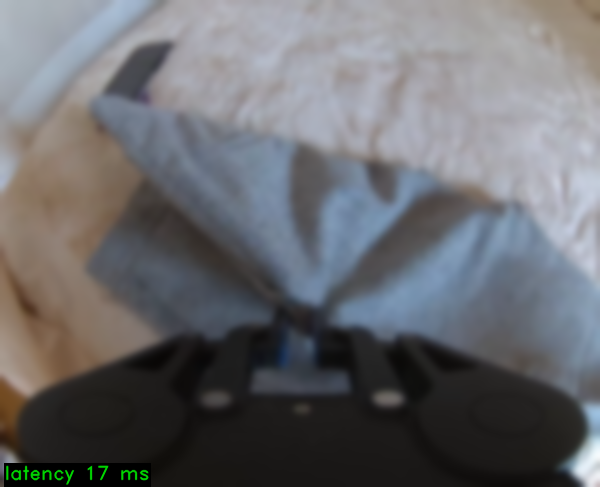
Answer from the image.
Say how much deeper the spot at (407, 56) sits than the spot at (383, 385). Around 11.3 in.
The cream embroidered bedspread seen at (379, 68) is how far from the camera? Around 13.4 in.
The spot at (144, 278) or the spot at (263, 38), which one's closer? The spot at (144, 278).
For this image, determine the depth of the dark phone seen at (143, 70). Around 13.4 in.
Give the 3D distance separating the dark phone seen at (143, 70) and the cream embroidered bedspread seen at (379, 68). Around 13.8 in.
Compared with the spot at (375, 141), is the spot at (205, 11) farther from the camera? Yes.
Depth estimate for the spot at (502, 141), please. Around 12.4 in.
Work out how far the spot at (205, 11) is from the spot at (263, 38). Around 6.1 in.
